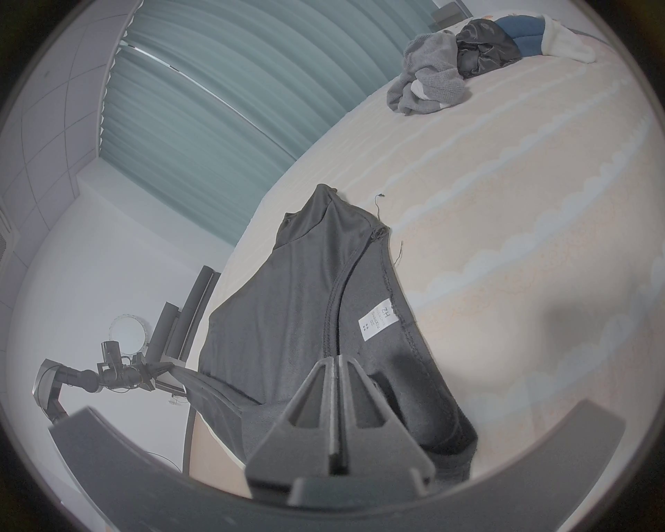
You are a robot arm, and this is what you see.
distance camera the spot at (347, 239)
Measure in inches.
Approx. 8 in
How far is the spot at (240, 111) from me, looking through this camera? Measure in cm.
Approx. 112 cm
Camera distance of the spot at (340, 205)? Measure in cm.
Approx. 24 cm
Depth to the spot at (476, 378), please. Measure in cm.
Approx. 7 cm
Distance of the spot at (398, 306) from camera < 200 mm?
Yes
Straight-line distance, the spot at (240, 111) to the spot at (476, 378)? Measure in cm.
Approx. 193 cm
